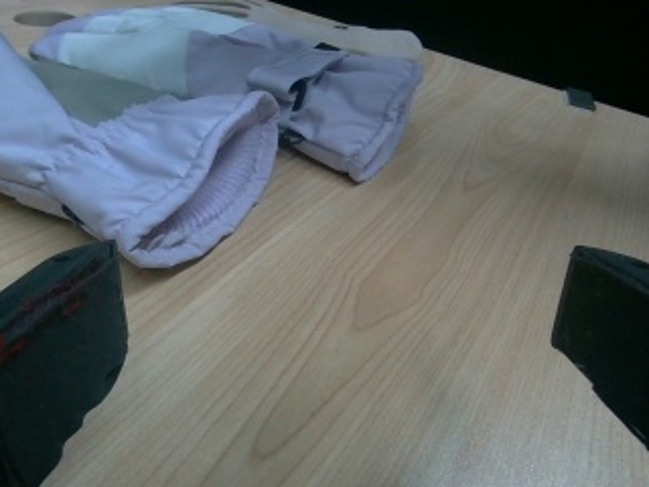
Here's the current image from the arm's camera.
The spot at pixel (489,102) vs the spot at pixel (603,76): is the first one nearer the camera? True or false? True.
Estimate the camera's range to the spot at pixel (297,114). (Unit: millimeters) I'd estimate 240 mm.
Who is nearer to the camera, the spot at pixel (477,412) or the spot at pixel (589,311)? Closer: the spot at pixel (589,311)
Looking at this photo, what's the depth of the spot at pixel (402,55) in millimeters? Depth: 398 mm.
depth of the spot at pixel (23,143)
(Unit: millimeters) Depth: 166 mm.
